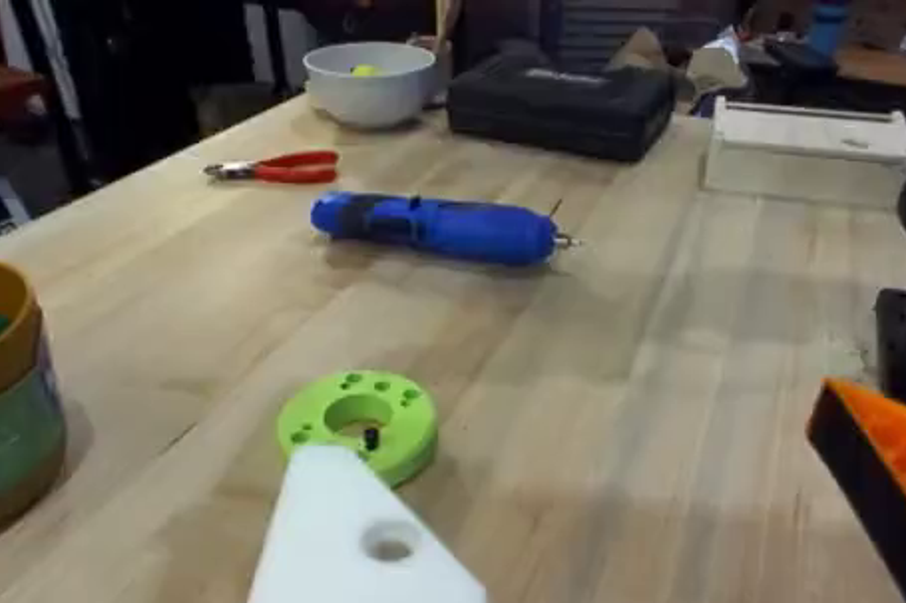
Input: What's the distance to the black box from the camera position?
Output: It's roughly 29.8 inches from the lens.
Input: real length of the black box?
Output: It comes to about 9.8 inches.
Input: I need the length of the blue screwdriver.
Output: Looks like 8.9 inches.
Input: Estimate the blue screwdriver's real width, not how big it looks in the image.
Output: I'd put it at 1.6 inches.
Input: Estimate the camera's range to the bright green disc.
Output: 16.6 inches or so.
